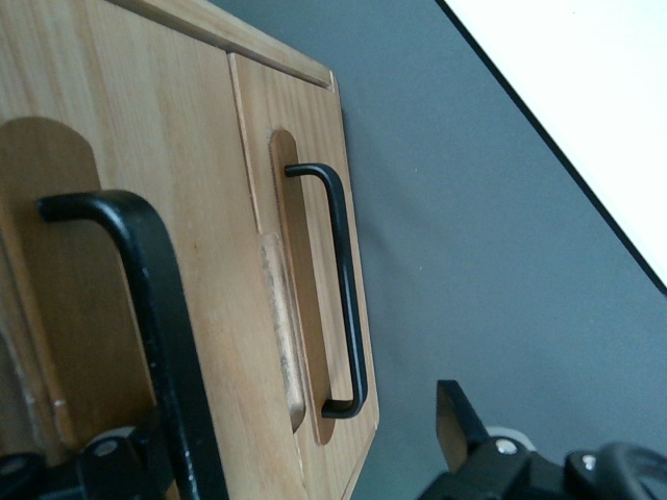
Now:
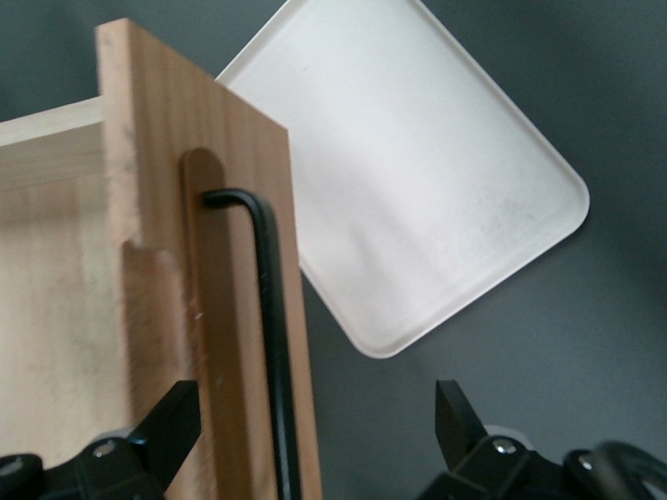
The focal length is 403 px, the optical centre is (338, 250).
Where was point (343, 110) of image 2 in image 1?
out of view
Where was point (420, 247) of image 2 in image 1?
out of view
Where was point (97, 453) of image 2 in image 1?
on the gripper
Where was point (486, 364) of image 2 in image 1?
out of view
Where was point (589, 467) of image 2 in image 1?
on the gripper
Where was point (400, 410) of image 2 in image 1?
out of view
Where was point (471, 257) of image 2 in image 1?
out of view
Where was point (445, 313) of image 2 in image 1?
out of view
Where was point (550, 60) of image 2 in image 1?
out of view
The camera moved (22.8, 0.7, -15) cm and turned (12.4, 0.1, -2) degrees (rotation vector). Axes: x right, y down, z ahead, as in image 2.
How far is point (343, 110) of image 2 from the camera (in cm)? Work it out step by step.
In image 1: out of view, so can't triangulate
Depth ≈ 43.8 cm
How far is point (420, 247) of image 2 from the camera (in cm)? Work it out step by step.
In image 1: out of view, so can't triangulate
Depth ≈ 41.2 cm
